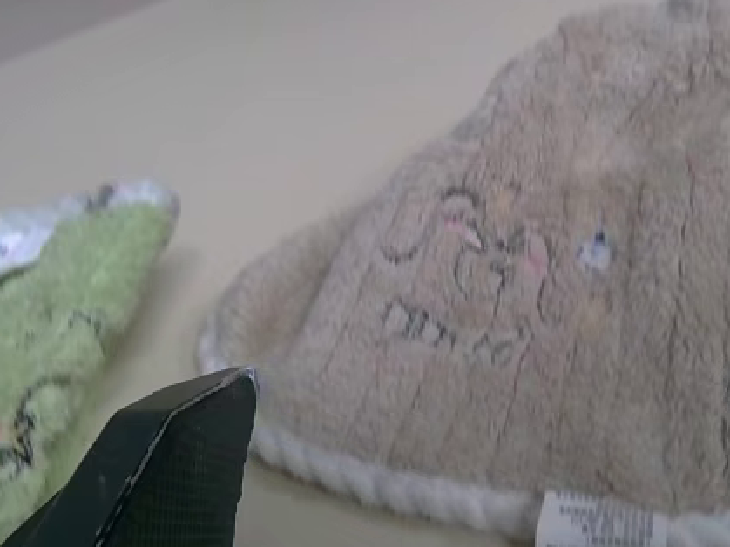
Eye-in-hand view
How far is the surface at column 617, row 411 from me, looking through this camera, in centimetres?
14.5
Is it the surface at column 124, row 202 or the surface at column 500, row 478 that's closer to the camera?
surface at column 500, row 478
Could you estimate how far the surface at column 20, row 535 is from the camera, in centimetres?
6.3
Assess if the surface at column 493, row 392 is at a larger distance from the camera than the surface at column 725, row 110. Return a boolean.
false
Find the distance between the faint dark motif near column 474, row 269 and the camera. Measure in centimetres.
18.8
